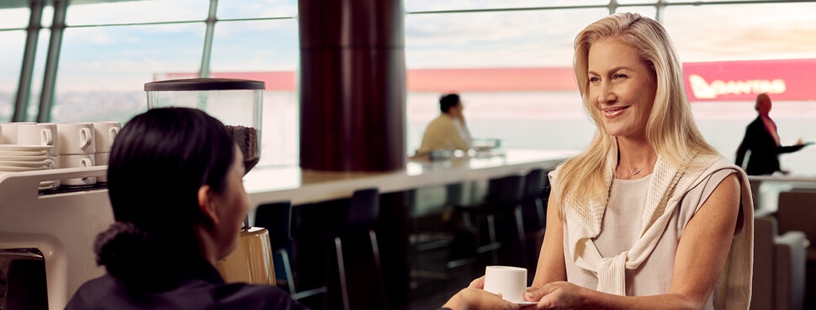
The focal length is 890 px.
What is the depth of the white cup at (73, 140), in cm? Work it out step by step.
Endpoints: (57, 138), (94, 138)
True size ≈ 8.7 cm
Size in the image = 94 − 57 = 37 px
Distance from the camera = focal length × true size / size in the image = 890 × 8.7 / 37 = 209.3 cm
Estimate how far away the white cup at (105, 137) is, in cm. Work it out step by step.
Endpoints: (107, 121), (107, 152)
True size ≈ 7.8 cm
Size in the image = 152 − 121 = 31 px
Distance from the camera = focal length × true size / size in the image = 890 × 7.8 / 31 = 223.9 cm
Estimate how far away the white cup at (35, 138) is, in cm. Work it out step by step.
Endpoints: (17, 140), (58, 140)
True size ≈ 9.7 cm
Size in the image = 58 − 17 = 41 px
Distance from the camera = focal length × true size / size in the image = 890 × 9.7 / 41 = 210.6 cm
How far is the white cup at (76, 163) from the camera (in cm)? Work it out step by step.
Endpoints: (59, 165), (94, 165)
True size ≈ 8.5 cm
Size in the image = 94 − 59 = 35 px
Distance from the camera = focal length × true size / size in the image = 890 × 8.5 / 35 = 216.1 cm
